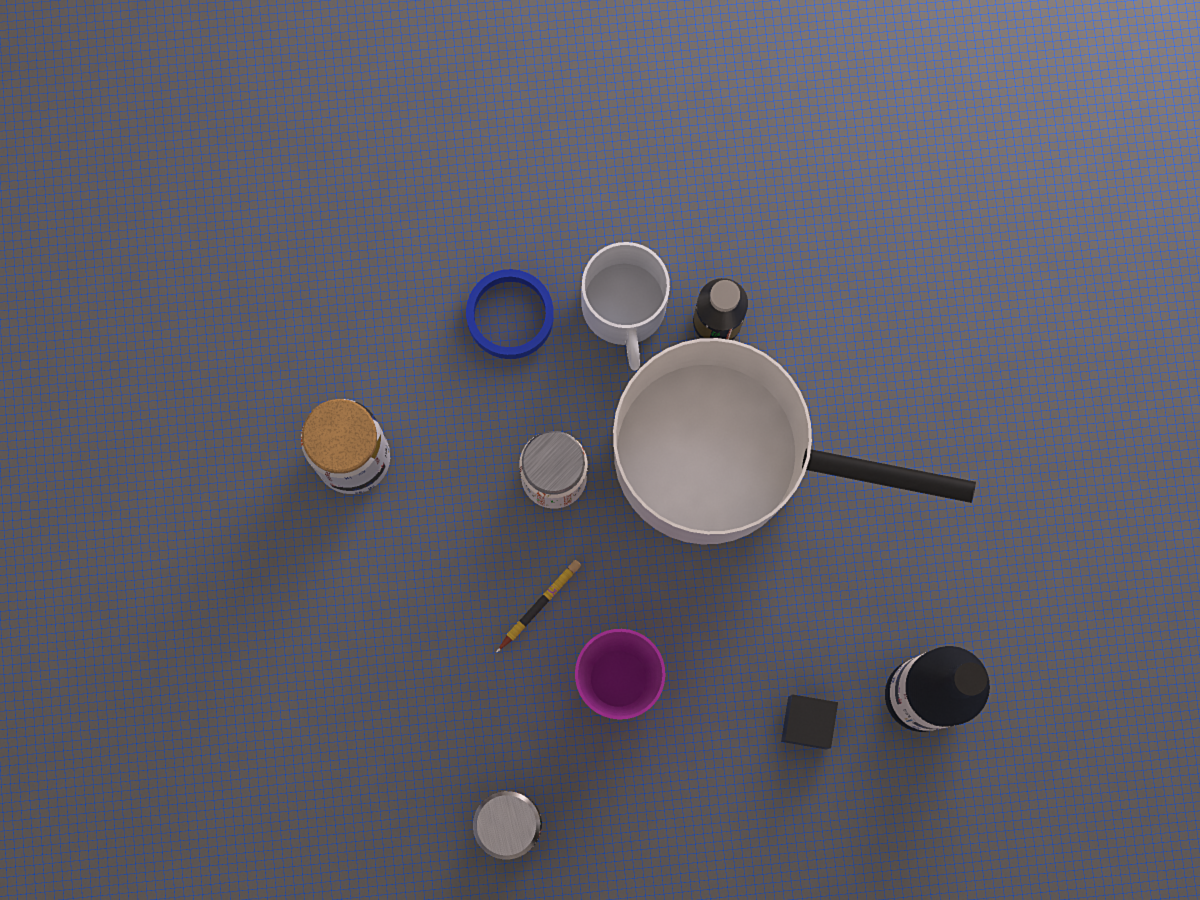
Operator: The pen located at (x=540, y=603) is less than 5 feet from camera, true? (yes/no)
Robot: no
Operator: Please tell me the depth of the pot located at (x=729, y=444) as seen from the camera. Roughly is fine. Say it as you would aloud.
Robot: eight feet
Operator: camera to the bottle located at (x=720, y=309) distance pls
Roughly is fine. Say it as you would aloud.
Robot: eight feet
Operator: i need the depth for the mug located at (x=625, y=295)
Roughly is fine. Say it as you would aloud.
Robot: eight feet
